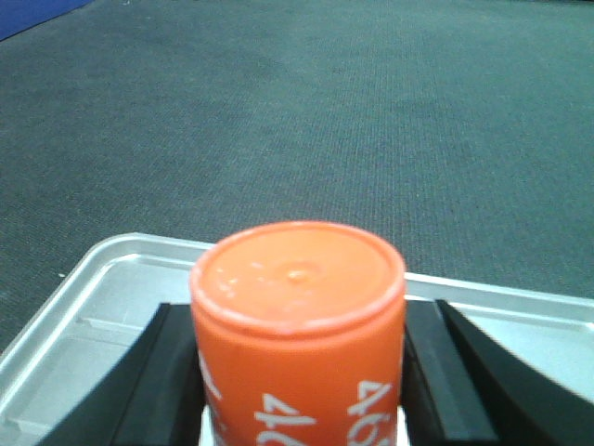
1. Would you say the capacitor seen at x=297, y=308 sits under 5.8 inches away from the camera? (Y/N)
Y
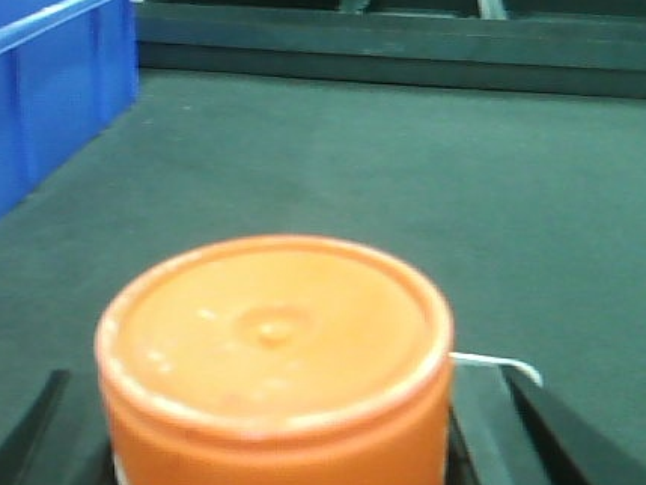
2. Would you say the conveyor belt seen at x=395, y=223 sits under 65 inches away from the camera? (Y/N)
Y
